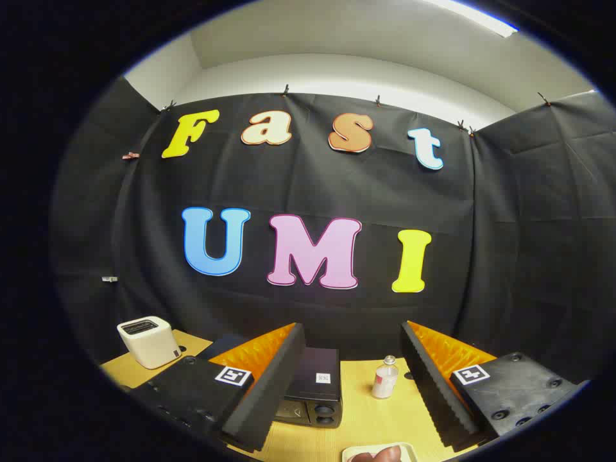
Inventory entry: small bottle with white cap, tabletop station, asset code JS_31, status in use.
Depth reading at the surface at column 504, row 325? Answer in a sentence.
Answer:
The surface at column 504, row 325 is at a depth of 50.3 centimeters.
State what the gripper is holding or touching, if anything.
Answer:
Nothing, it's open and empty
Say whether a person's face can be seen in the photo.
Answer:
No, none visible
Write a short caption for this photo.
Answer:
Gripper facing a letter-covered black curtain
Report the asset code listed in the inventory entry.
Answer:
The asset code listed is JS_31.
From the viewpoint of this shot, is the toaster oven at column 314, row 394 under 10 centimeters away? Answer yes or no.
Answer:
no
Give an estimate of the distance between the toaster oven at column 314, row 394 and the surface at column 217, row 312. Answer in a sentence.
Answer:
The actual distance between the toaster oven at column 314, row 394 and the surface at column 217, row 312 is close to 60.4 centimeters.
